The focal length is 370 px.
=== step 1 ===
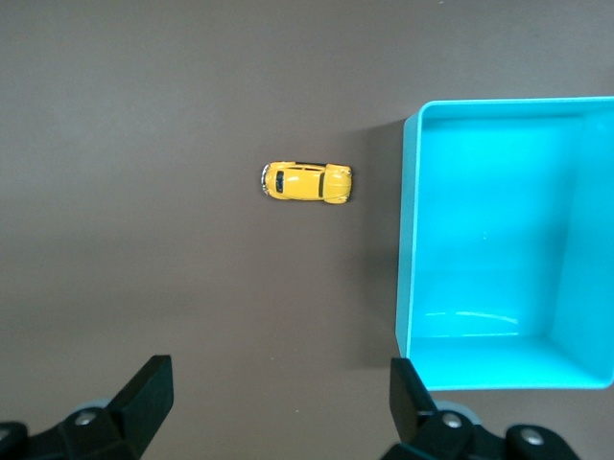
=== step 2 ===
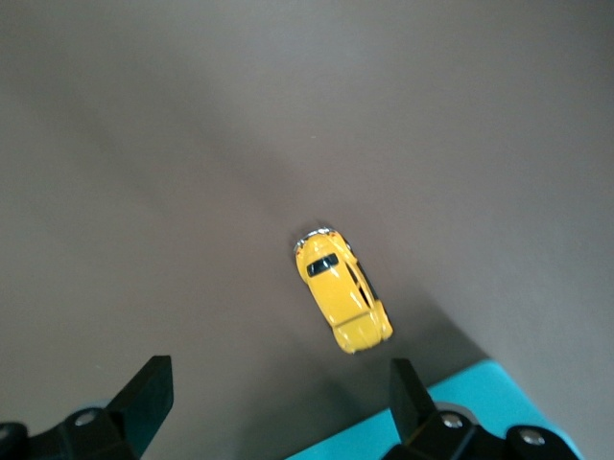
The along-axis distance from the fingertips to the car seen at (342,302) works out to 12.6cm.
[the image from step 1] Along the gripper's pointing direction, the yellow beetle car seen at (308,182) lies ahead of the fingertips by 29.0cm.
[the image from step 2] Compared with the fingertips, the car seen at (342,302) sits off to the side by 3.8cm to the right.
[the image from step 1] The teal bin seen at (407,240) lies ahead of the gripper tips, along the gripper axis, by 26.6cm.
